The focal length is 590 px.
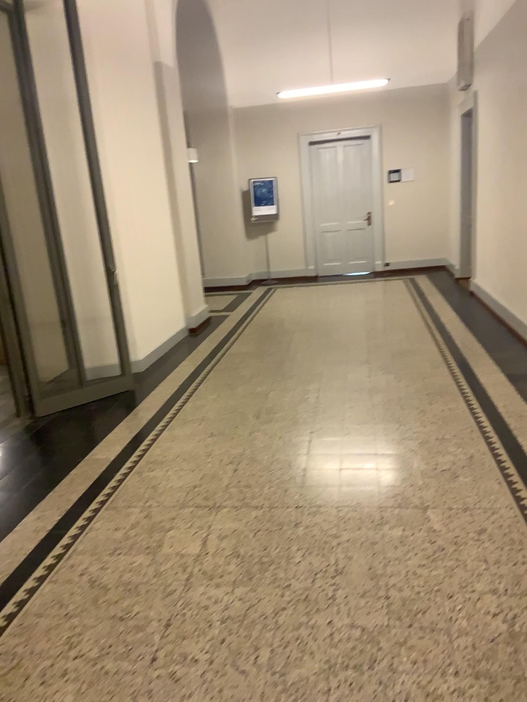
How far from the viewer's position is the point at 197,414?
428cm

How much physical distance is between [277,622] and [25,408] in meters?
3.06

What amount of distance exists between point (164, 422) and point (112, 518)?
1.26 metres

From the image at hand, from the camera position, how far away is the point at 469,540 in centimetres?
251

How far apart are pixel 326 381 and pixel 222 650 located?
2920mm

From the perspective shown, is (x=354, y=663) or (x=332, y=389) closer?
(x=354, y=663)

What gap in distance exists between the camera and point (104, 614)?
2262mm

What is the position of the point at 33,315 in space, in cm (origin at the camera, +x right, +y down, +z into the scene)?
(-176, -21, 448)

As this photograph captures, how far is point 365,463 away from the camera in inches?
130

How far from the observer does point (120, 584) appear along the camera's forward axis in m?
2.44

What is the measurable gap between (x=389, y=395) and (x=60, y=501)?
94.9 inches

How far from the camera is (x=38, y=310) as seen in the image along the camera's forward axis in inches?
178

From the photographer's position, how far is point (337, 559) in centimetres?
246

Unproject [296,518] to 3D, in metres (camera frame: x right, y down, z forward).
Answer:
(0.16, 0.84, 2.80)

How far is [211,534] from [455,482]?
49.9 inches

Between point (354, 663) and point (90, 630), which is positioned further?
point (90, 630)

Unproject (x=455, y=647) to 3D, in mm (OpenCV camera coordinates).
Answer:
(642, 1009, 1943)

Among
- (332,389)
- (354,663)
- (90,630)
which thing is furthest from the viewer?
(332,389)

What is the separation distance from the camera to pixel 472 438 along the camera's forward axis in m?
3.48

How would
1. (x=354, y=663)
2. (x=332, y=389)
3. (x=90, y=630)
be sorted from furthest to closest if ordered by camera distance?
(x=332, y=389) → (x=90, y=630) → (x=354, y=663)

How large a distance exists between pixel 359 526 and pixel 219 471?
3.19 feet

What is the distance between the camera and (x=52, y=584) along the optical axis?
8.14 feet
